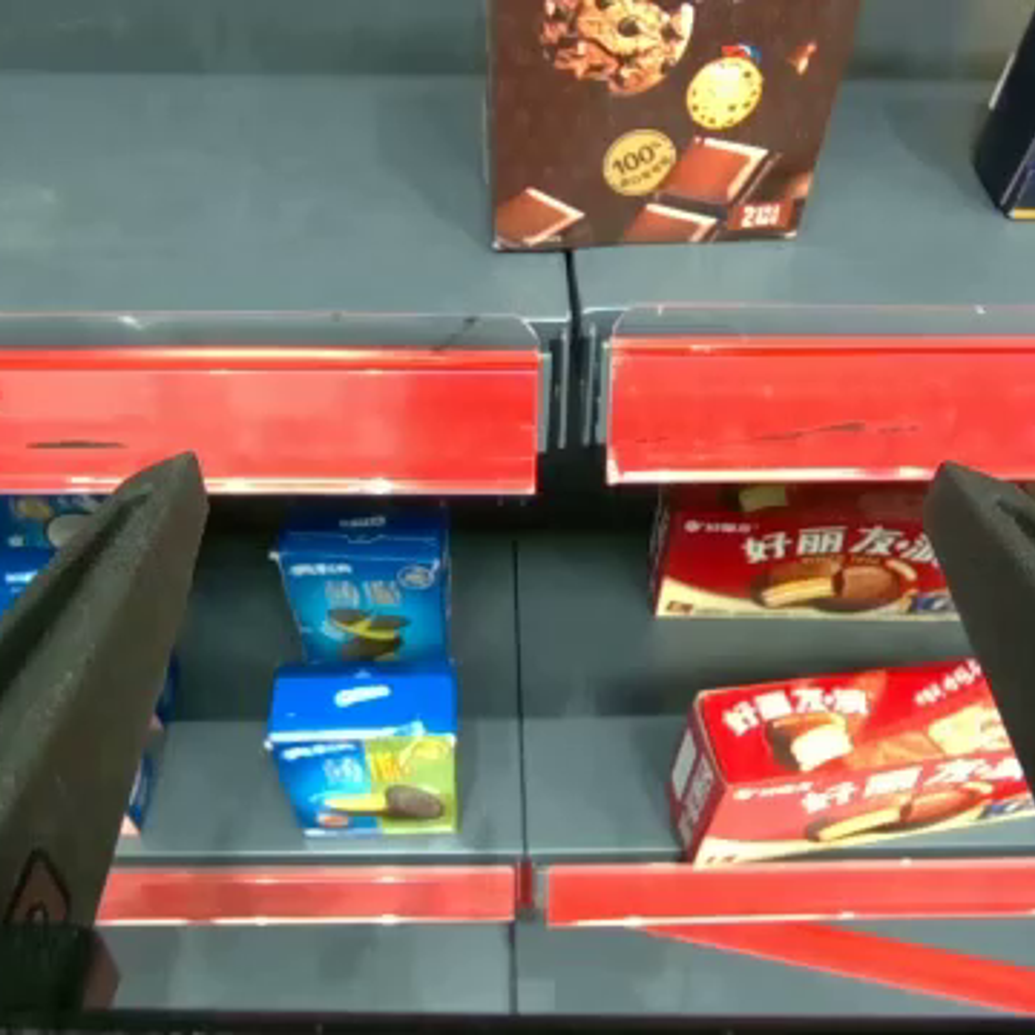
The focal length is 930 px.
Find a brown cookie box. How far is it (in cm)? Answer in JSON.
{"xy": [662, 116], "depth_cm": 25.7}
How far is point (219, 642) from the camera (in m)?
0.68
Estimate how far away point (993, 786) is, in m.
0.56
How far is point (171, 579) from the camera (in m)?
0.11
